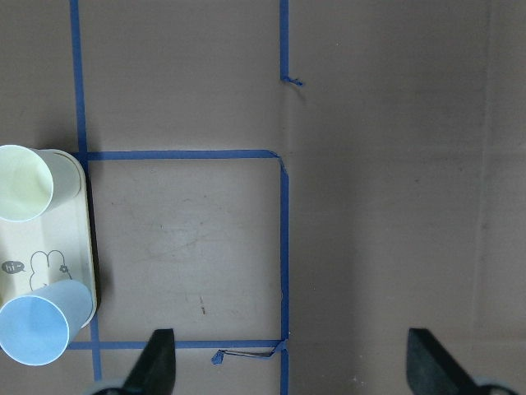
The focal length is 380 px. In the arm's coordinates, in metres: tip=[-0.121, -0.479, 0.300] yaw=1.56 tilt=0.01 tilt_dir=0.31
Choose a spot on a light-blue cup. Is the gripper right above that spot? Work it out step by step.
Light-blue cup: at (43, 320)
Spot straight below the gripper: (275, 218)
Gap right in the image ≈ -0.280 m
Gap up in the image ≈ -0.120 m
Image right, in the arm's axes = (cos(yaw), sin(yaw)) = (cos(1.56), sin(1.56)) = (0.011, 1.000)
Image up, in the arm's axes = (-sin(yaw), cos(yaw)) = (-1.000, 0.011)
Move = gap right × image right + gap up × image up = -0.280 × (0.011, 1.000) + (-0.120) × (-1.000, 0.011) = (0.117, -0.281) m
Target = tip + move = (-0.121, -0.479) + (0.117, -0.281) = (-0.004, -0.760) m
Distance to move = √(0.117² + (-0.281)²) = 0.304 m
Lined up (within 0.02 m)? 0.304 ≥ 0.02, so no
